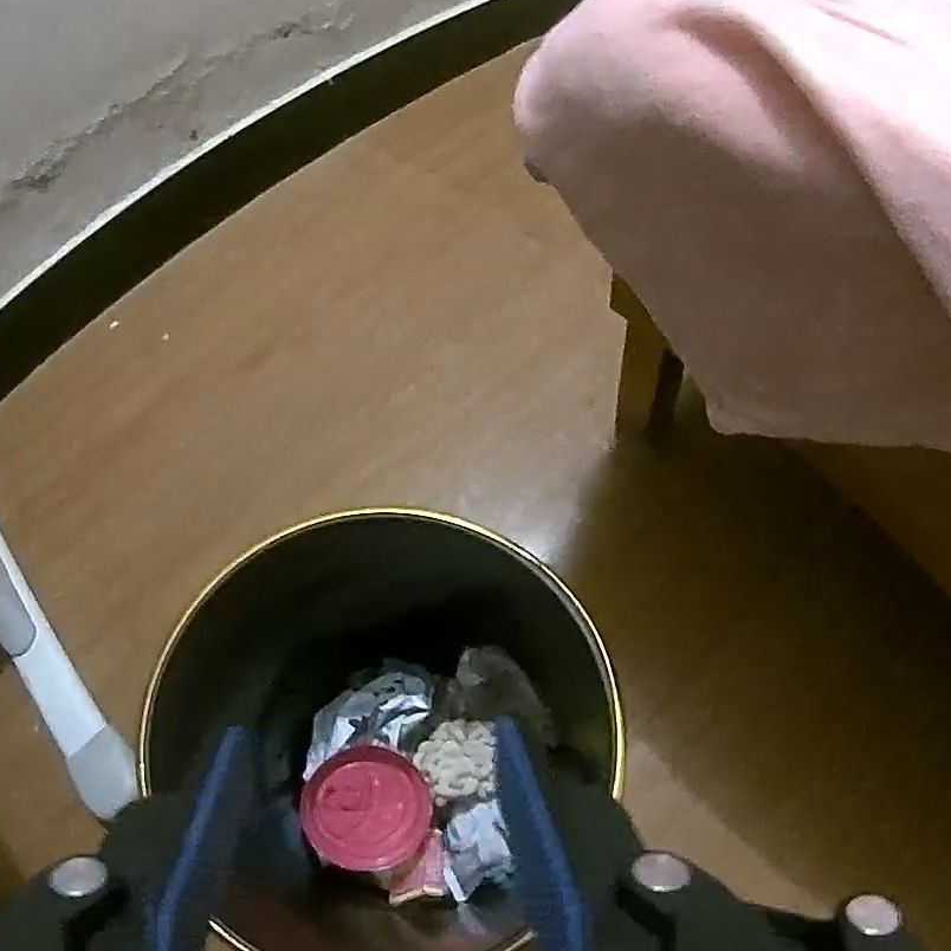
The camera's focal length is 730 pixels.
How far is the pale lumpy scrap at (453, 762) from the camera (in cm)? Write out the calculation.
Actual size ~ 6.0 cm
Endpoints: (453, 720), (453, 803)
Size in pixels = 803 - 720 = 83 px
Depth = focal length * actual size / size in pixels = 730 * 6.0 / 83 = 52.8 cm
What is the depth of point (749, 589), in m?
0.602
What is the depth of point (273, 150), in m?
0.872
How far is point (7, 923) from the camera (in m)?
0.068
